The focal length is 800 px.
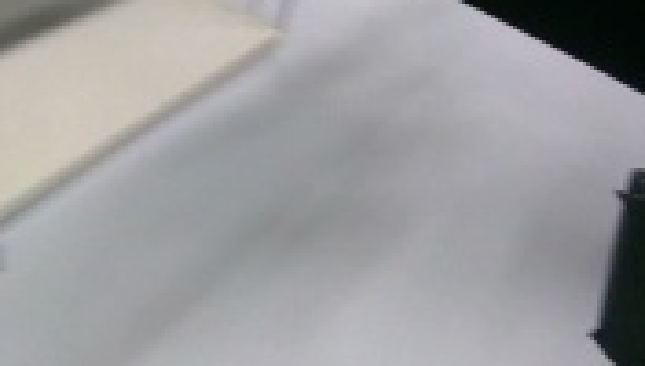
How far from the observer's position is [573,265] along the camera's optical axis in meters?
0.412

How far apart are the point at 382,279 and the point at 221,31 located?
7.02 inches

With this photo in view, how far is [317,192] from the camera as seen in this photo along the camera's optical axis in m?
0.393

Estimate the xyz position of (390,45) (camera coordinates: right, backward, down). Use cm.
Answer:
(4.2, -52.5, -8.9)

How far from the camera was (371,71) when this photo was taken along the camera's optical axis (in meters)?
0.494

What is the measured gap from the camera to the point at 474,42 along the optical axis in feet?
1.857

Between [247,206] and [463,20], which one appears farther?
[463,20]

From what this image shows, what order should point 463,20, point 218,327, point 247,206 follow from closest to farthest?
point 218,327, point 247,206, point 463,20

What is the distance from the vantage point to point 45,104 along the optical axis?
1.170 feet

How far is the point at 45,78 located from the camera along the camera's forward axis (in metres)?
0.370

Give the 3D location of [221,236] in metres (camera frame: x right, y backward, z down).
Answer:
(-0.045, -0.350, 0.024)

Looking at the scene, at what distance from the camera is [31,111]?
1.150 ft

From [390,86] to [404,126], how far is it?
40 mm

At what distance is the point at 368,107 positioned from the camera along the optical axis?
463mm

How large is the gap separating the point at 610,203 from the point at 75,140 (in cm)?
29.5

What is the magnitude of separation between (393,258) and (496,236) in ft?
0.213

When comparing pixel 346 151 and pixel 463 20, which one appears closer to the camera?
pixel 346 151

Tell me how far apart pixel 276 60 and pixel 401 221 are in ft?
0.443

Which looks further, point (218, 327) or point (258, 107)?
point (258, 107)

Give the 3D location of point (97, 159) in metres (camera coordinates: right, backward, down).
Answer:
(-0.103, -0.353, -0.011)

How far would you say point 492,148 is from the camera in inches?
18.48

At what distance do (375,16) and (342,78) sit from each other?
94 mm

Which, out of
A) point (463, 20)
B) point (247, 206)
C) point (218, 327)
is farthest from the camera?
point (463, 20)
